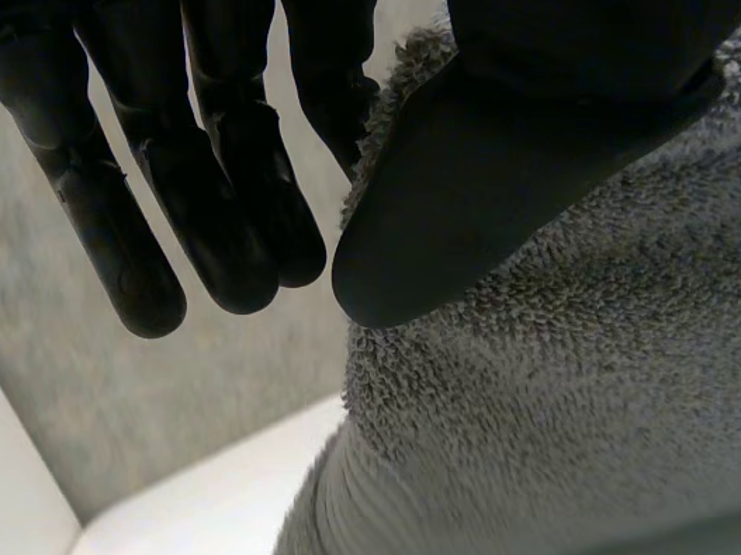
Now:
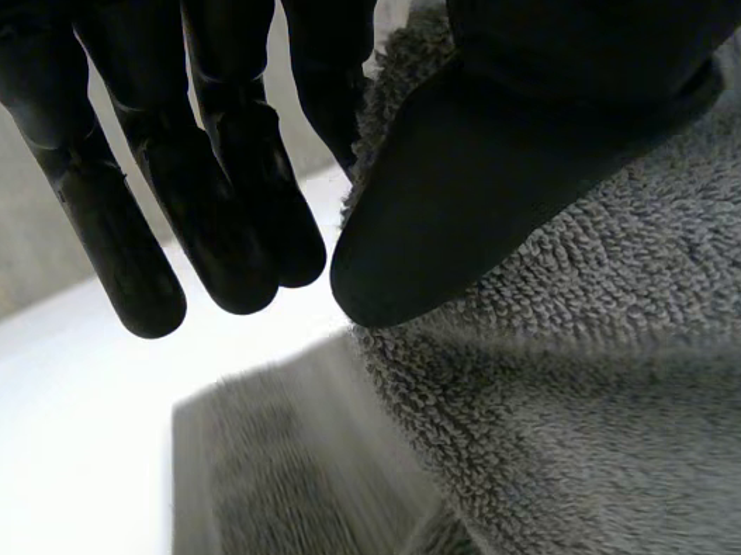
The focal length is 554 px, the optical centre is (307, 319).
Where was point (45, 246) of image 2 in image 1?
[174, 427]
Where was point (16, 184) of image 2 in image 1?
[154, 374]
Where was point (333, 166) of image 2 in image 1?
hidden
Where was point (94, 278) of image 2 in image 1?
[216, 456]
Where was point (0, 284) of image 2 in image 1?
[134, 462]
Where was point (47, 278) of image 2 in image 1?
[174, 457]
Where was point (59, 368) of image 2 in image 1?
out of view
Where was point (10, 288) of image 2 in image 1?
[142, 466]
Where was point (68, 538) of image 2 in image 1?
out of view
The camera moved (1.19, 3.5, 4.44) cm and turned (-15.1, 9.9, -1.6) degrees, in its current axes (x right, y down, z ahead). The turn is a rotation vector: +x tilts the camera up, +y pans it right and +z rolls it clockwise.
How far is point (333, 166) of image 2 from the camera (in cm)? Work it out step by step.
Same point in image 1: hidden, so can't triangulate
Depth ≈ 72.6 cm
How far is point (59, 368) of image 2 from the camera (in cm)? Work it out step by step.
Same point in image 1: out of view, so can't triangulate
Depth ≈ 47.5 cm
